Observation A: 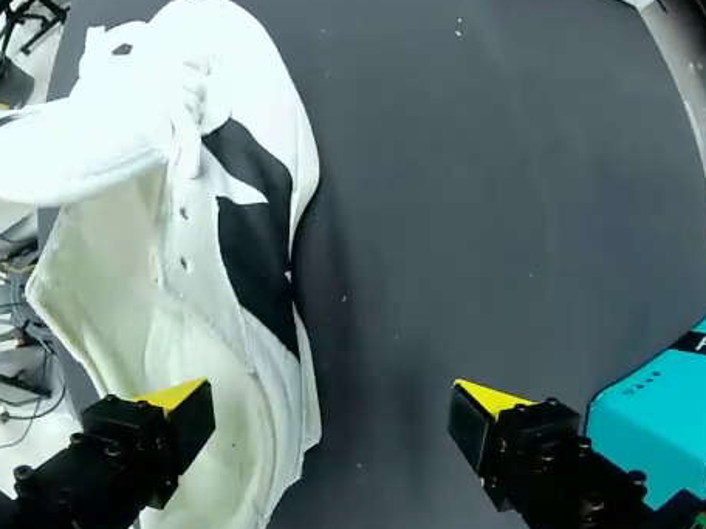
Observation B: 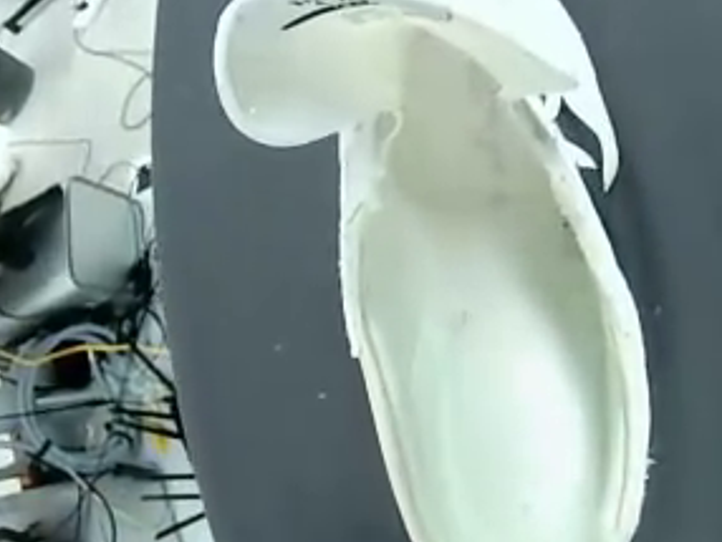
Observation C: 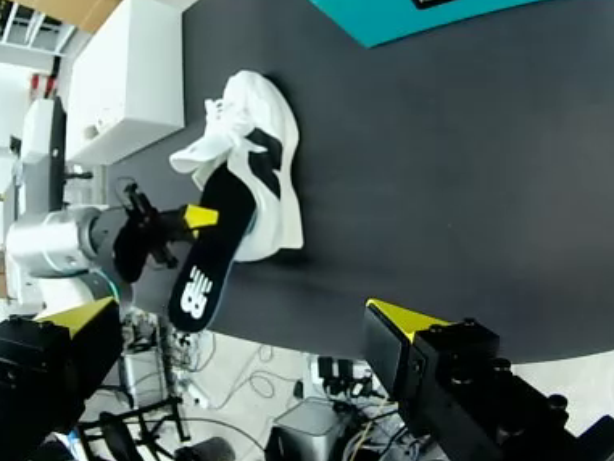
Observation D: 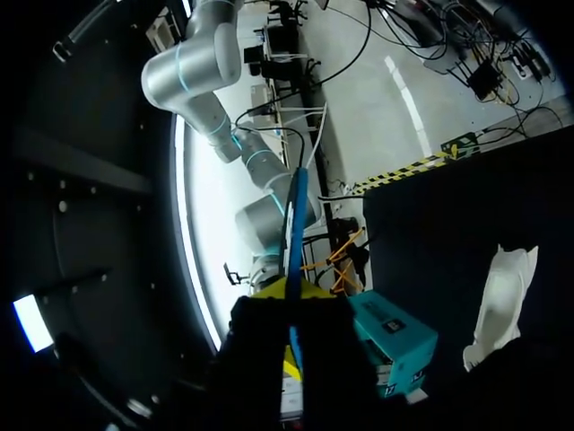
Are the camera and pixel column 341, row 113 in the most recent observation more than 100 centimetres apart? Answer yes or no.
yes
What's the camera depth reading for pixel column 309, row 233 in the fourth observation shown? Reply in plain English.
The distance from the camera to pixel column 309, row 233 in the fourth observation shown is 319 centimetres.
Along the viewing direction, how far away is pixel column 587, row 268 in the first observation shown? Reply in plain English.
The camera sees pixel column 587, row 268 in the first observation shown at a depth of 19 centimetres.
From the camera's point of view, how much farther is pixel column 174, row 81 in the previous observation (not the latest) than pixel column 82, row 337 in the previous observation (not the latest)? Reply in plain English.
Behind pixel column 82, row 337 in the previous observation (not the latest), at a greater camera distance, sits pixel column 174, row 81 in the previous observation (not the latest), by 54 centimetres.
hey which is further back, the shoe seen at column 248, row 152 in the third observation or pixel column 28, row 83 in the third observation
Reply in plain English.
Of the two, the shoe seen at column 248, row 152 in the third observation and pixel column 28, row 83 in the third observation, the farther is pixel column 28, row 83 in the third observation.
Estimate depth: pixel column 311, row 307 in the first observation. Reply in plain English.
The distance from the camera to pixel column 311, row 307 in the first observation comes out to 18 centimetres.
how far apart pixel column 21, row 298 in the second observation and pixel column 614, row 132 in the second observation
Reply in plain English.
Pixel column 614, row 132 in the second observation lies at a distance from pixel column 21, row 298 in the second observation of about 103 centimetres.
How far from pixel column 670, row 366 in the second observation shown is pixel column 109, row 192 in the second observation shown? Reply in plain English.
A straight line from pixel column 109, row 192 in the second observation shown to pixel column 670, row 366 in the second observation shown would be 105 centimetres long.
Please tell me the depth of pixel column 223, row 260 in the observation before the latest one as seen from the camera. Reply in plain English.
Pixel column 223, row 260 in the observation before the latest one lies at roughly 39 centimetres from the camera.
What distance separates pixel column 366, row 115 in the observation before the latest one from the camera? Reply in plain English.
Relative to the camera, pixel column 366, row 115 in the observation before the latest one sits at a depth of 42 centimetres.
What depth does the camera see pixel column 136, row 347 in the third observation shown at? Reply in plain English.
Pixel column 136, row 347 in the third observation shown has a depth from the camera of 190 centimetres.
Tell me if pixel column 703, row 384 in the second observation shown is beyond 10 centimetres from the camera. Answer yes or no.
yes
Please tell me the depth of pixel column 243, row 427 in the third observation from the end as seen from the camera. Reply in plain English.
In camera coordinates, pixel column 243, row 427 in the third observation from the end has a depth of 25 centimetres.
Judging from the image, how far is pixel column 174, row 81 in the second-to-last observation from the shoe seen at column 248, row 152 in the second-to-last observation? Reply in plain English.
Straight-line distance, pixel column 174, row 81 in the second-to-last observation to the shoe seen at column 248, row 152 in the second-to-last observation: 33 centimetres.
